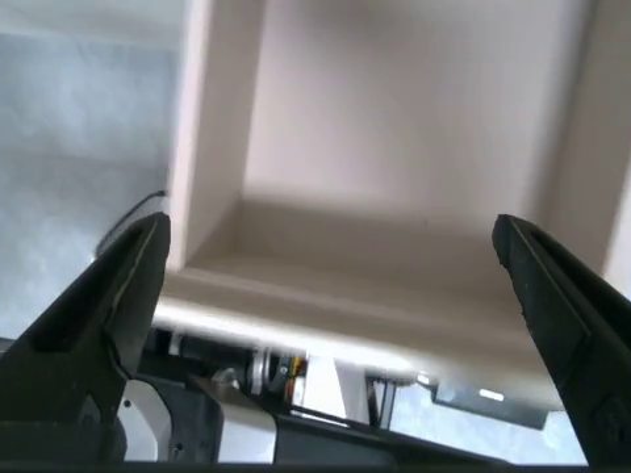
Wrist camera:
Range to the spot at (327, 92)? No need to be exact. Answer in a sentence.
The image puts the spot at (327, 92) at a depth of 47 centimetres.

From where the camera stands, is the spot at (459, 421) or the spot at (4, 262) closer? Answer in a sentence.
Checking the spot at (459, 421) against the spot at (4, 262), the one with less depth is the spot at (459, 421).

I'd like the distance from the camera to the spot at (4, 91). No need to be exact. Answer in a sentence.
Measured from the camera, the spot at (4, 91) is 92 centimetres away.

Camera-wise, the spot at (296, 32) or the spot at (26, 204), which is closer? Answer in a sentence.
Of the two, the spot at (296, 32) and the spot at (26, 204), the one nearest the camera is the spot at (296, 32).

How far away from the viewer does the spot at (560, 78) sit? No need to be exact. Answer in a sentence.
Seen from the camera, the spot at (560, 78) lies at a depth of 42 centimetres.

